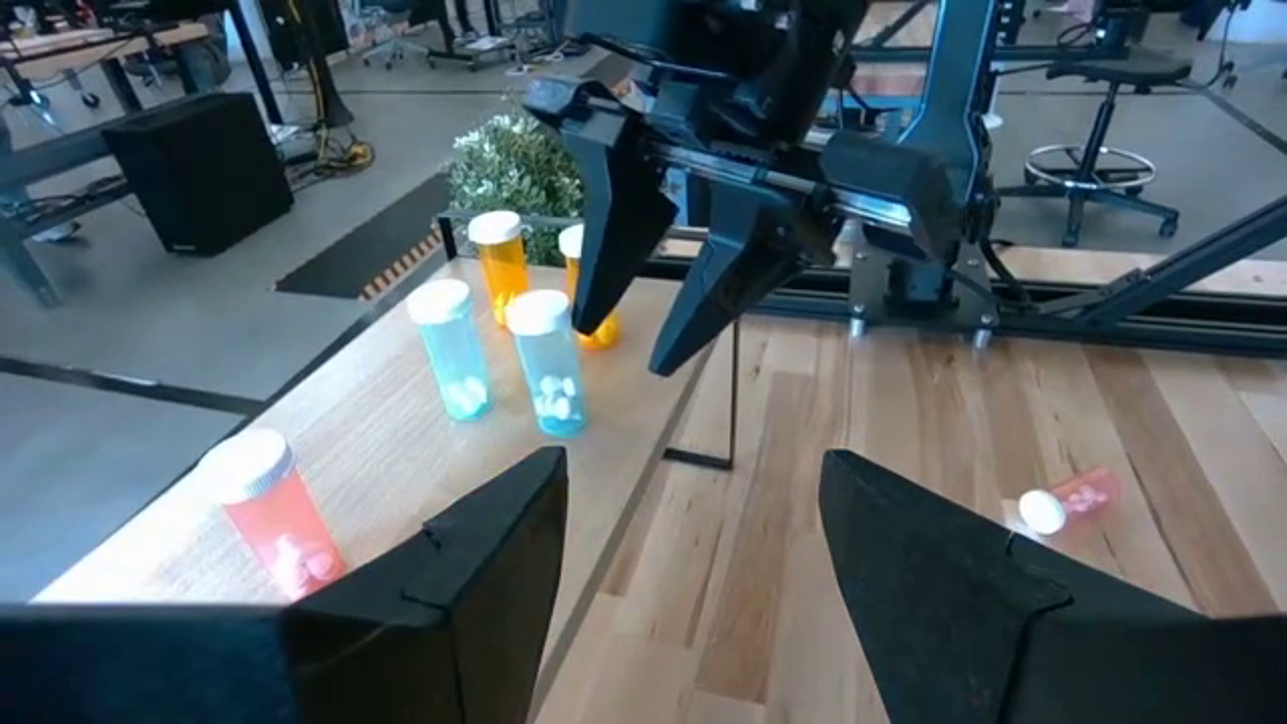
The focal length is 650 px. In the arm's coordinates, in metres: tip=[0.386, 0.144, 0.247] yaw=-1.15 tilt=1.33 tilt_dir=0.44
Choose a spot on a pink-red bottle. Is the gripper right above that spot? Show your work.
Pink-red bottle: at (248, 471)
Where the gripper would land: below the picture
Gap right in the picture ≈ -0.136 m
Gap up in the picture ≈ 0.065 m
Picture right, in the arm's axes = (cos(yaw), sin(yaw)) = (cos(-1.15), sin(-1.15)) = (0.408, -0.913)
Picture up, in the arm's axes = (-sin(yaw), cos(yaw)) = (0.913, 0.408)
Move = gap right × picture right + gap up × picture up = -0.136 × (0.408, -0.913) + 0.065 × (0.913, 0.408) = (0.004, 0.151) m
New position = tip + move = (0.386, 0.144) + (0.004, 0.151) = (0.390, 0.295) m
Distance to move = √(0.004² + 0.151²) = 0.151 m
Lined up (within 0.02 m)? 0.151 ≥ 0.02, so no
